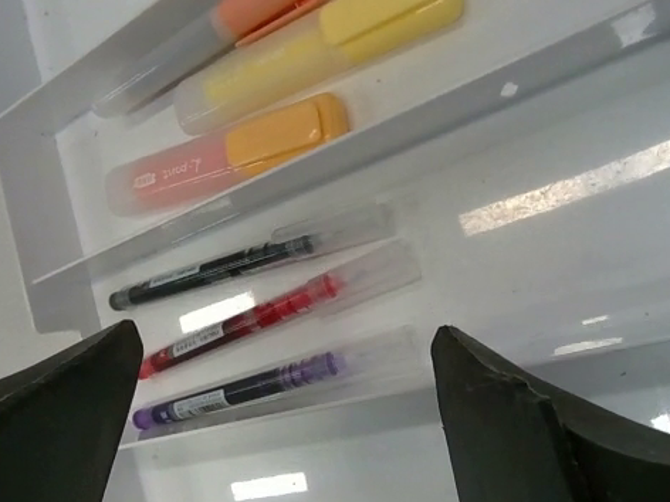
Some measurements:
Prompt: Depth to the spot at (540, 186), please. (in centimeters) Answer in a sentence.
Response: That's 17.8 cm.

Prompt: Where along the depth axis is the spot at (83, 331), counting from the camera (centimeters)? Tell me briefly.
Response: 25.8 cm from the camera.

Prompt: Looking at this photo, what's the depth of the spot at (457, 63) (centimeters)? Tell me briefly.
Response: Around 18.7 cm.

